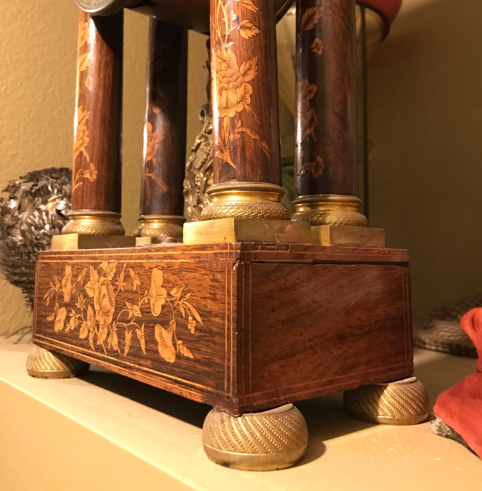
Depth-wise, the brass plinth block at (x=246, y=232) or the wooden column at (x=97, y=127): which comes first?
the brass plinth block
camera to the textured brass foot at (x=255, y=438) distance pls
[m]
0.343 meters
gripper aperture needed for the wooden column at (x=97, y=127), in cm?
3.0 centimeters
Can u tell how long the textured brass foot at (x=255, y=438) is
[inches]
1.8 inches
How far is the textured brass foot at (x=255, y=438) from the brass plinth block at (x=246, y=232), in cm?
9.1 centimeters
